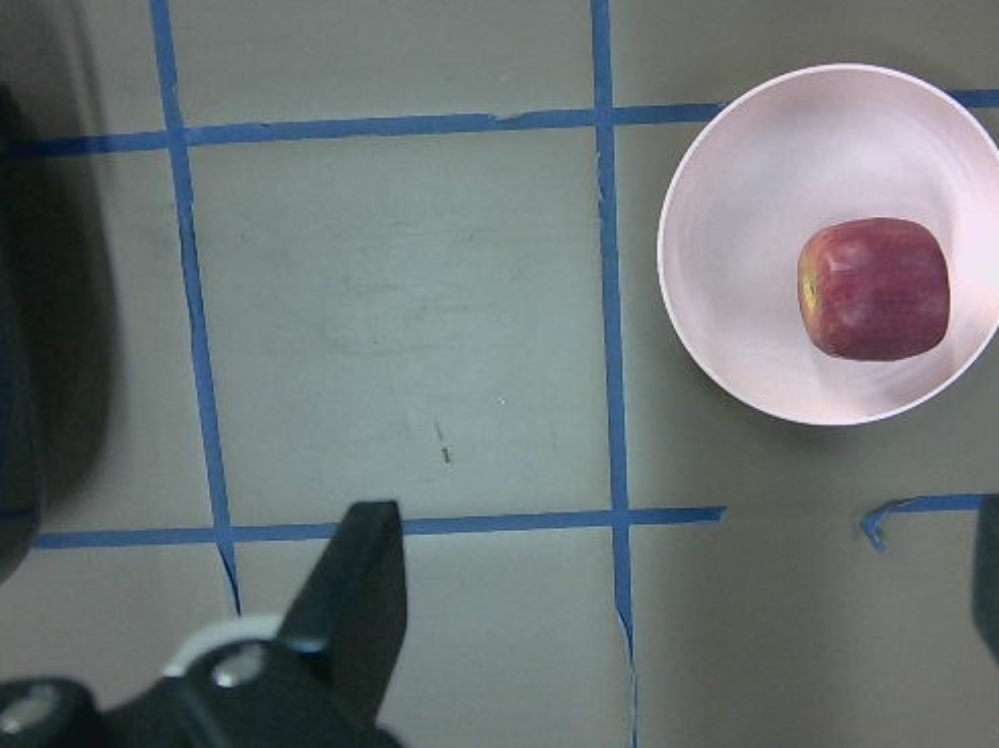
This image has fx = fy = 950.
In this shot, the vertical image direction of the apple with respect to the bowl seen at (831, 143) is down.
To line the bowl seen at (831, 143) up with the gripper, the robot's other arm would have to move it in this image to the left.
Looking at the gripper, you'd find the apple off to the right in this shot.
